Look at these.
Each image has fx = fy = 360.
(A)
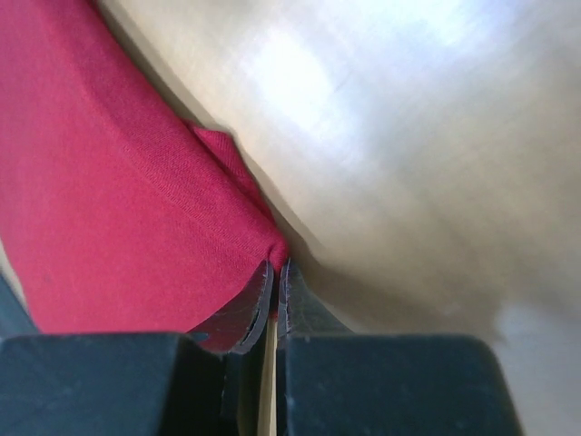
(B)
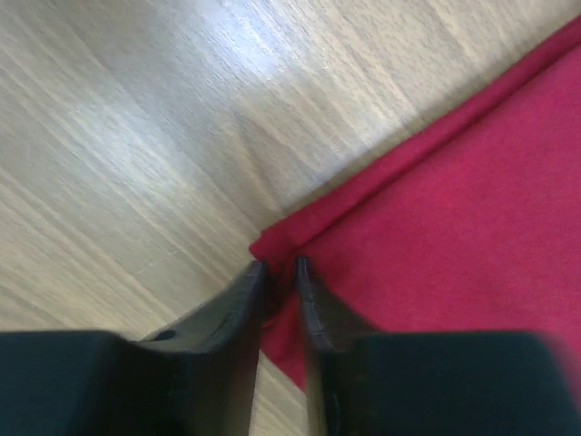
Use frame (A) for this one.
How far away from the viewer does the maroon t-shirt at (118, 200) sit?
Approximately 18.4 centimeters

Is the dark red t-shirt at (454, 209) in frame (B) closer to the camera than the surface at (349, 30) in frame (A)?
No

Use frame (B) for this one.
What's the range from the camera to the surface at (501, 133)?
Approximately 13.0 centimeters

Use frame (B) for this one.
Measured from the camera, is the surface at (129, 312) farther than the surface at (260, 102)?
Yes

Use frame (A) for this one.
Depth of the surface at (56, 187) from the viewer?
Approximately 21.3 centimeters

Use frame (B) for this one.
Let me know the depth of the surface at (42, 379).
Approximately 3.1 centimeters

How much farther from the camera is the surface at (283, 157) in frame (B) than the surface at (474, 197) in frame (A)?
3.6 centimeters

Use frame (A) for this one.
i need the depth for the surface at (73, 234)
Approximately 21.9 centimeters

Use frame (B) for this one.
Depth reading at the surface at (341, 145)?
Approximately 14.2 centimeters

